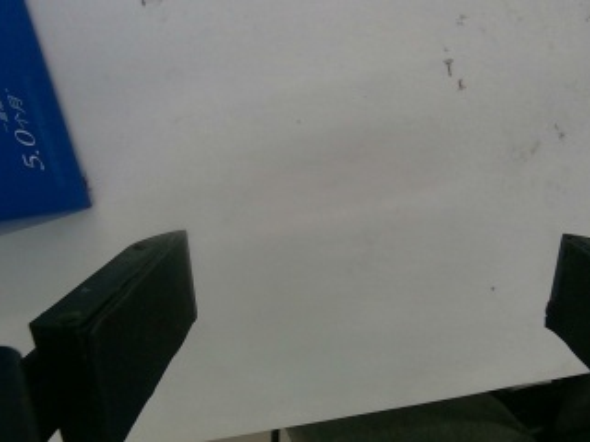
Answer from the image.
1. Estimate depth: the surface at x=329, y=67. Measure in centimeters. Just the number.
18.5
2. Find the real distance, not the image one, between the surface at x=283, y=172 and the surface at x=137, y=28. Measure in centimeters. Just the number.
9.5
3. Estimate depth: the surface at x=273, y=411. Measure in centimeters. Just the number.
21.3
4. Along the viewing direction, how far away is the surface at x=539, y=162? Measure in centimeters. Just the number.
17.9
5. How far is the surface at x=273, y=411 from the surface at x=539, y=162? Measure in centimeters. Just the number.
18.4
6. I need the actual distance from the surface at x=233, y=216 to the surface at x=401, y=118, not the on-screen one. Measure in centimeters. Just the number.
9.4
